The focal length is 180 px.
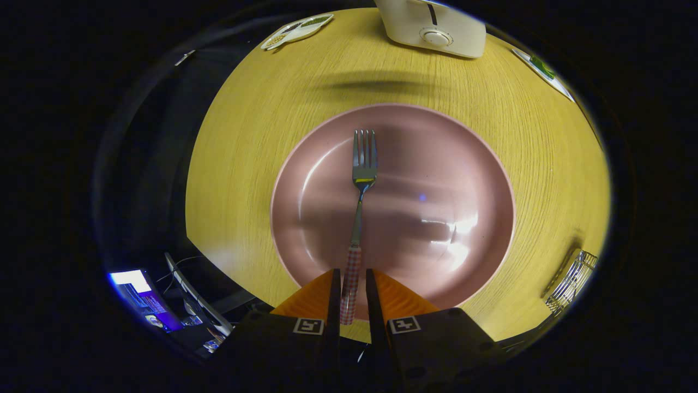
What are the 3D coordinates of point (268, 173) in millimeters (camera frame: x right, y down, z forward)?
(-106, -43, 202)

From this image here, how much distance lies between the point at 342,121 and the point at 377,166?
54 millimetres

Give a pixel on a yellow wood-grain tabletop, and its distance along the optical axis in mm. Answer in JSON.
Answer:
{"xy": [245, 137], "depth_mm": 217}

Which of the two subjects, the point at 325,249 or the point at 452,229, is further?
the point at 325,249

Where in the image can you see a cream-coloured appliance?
(436, 28)

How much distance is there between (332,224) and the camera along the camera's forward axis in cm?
16.5

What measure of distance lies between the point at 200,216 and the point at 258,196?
224 millimetres

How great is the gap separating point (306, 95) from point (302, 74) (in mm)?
57

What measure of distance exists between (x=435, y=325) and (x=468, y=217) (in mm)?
105

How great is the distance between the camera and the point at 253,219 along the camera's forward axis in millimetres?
216

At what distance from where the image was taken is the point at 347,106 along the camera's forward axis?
16.5 centimetres

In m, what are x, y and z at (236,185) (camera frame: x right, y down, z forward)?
(-0.175, -0.031, 0.226)

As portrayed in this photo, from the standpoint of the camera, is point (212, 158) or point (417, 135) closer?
point (417, 135)

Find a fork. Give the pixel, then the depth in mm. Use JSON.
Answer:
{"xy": [362, 186], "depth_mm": 151}

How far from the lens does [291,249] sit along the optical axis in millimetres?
168

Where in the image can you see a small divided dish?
[298,31]

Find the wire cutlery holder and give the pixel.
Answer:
[570,281]

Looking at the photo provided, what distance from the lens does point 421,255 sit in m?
0.144

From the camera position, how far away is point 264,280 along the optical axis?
0.223 metres

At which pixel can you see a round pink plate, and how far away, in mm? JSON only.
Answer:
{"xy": [469, 163], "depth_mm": 120}

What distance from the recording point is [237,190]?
0.738ft

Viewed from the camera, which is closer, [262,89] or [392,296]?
[392,296]

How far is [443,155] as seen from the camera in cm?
13.1
